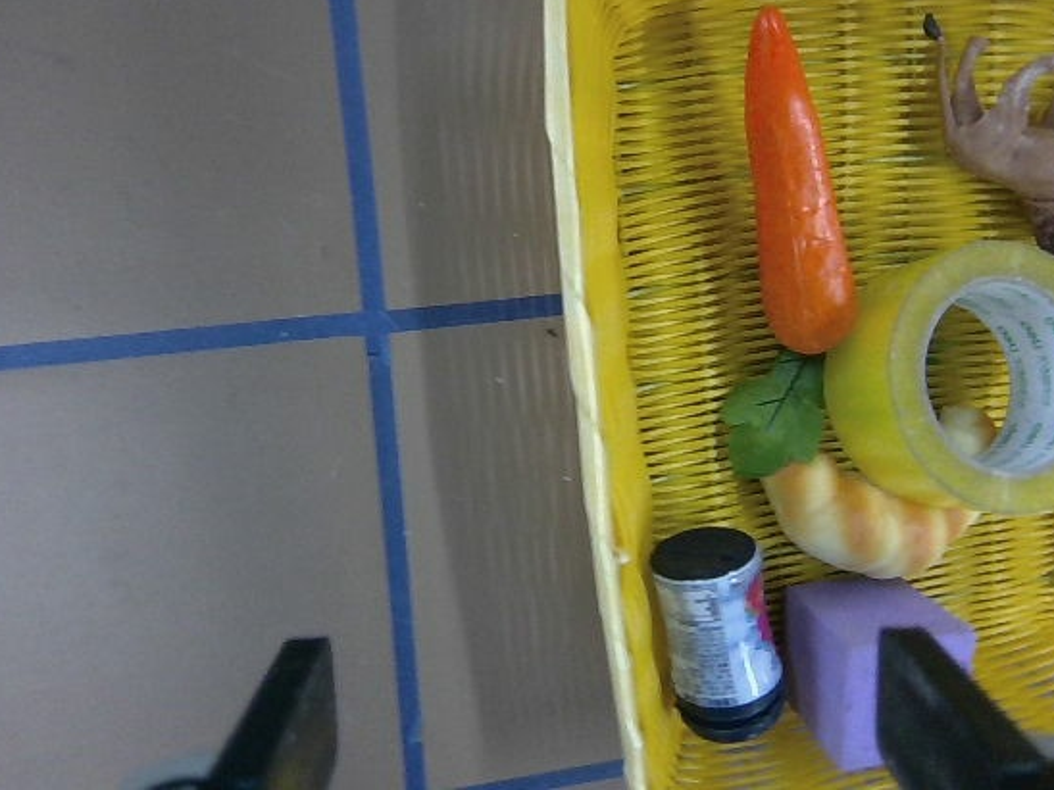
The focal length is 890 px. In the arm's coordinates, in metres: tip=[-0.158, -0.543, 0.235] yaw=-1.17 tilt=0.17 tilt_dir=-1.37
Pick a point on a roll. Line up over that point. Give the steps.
Roll: pixel (1053, 327)
Going straight down, the gripper lands at: (468, 383)
Error right in the picture ≈ 0.241 m
Error up in the picture ≈ 0.023 m
Picture right, in the arm's axes = (cos(yaw), sin(yaw)) = (cos(-1.17), sin(-1.17)) = (0.390, -0.921)
Picture up, in the arm's axes = (-sin(yaw), cos(yaw)) = (0.921, 0.390)
Move = error right × picture right + error up × picture up = 0.241 × (0.390, -0.921) + 0.023 × (0.921, 0.390) = (0.115, -0.213) m
New position = tip + move = (-0.158, -0.543) + (0.115, -0.213) = (-0.043, -0.756) m
Distance to move = √(0.115² + (-0.213)²) = 0.242 m
Lined up already (within 0.02 m)? 0.242 ≥ 0.02, so no
